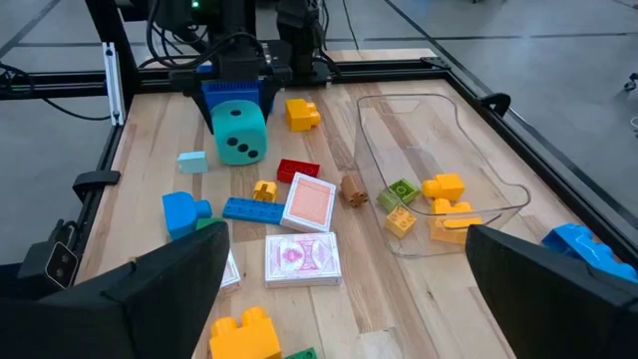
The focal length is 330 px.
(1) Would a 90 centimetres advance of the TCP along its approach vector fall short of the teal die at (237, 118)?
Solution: no
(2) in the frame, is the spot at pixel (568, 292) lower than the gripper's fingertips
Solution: Yes.
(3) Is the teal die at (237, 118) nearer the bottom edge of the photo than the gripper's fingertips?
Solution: No.
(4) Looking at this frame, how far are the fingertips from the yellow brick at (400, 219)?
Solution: I estimate 30.5 centimetres.
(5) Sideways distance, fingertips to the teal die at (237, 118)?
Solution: Approximately 13.8 centimetres left.
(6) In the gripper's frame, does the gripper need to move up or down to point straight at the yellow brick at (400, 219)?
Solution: Move down.
